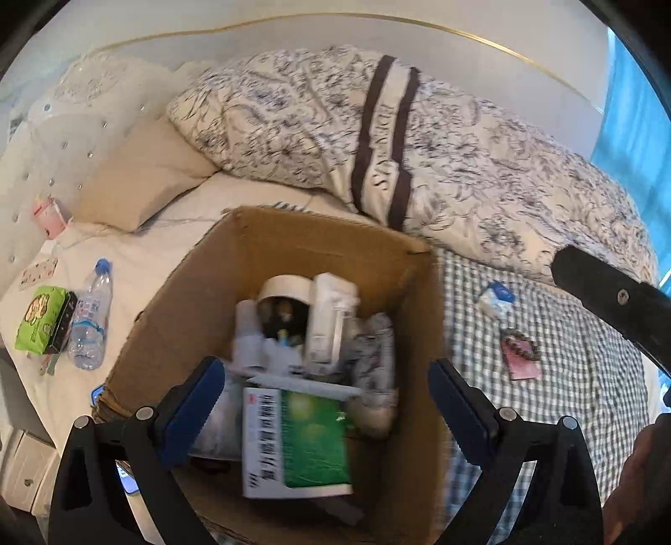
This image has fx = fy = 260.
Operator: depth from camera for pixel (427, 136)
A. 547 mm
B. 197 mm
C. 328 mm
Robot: A
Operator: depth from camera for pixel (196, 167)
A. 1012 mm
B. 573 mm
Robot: B
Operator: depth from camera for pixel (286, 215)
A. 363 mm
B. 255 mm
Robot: B
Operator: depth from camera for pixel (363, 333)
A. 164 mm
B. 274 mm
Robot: B
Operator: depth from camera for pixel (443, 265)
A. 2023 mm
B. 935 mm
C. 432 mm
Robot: C
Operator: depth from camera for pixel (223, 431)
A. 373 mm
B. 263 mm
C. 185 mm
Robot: C
